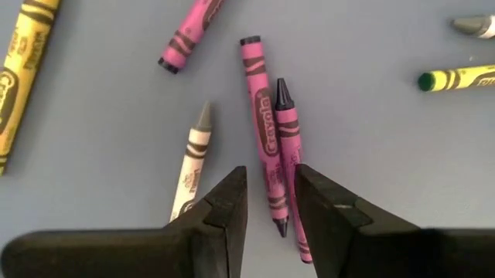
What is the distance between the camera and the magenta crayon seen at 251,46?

9.6 centimetres

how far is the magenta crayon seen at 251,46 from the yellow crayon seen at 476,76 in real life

9.6 centimetres

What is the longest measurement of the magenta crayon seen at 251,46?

9.1 centimetres

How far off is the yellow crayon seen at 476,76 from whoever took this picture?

10.5 centimetres

